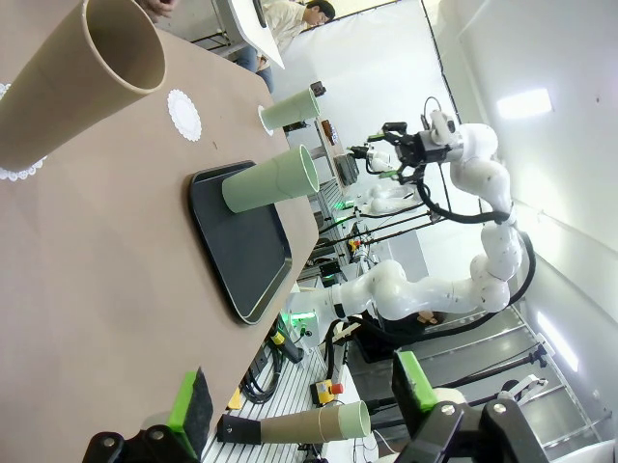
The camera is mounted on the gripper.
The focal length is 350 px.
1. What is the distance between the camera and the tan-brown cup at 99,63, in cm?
15.0 cm.
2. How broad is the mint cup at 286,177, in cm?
6.7 cm.
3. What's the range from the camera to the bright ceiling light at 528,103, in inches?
99.6 in.
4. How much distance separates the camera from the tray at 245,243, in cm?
63.9 cm.
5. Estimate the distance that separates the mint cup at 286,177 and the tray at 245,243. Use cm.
16.1 cm.
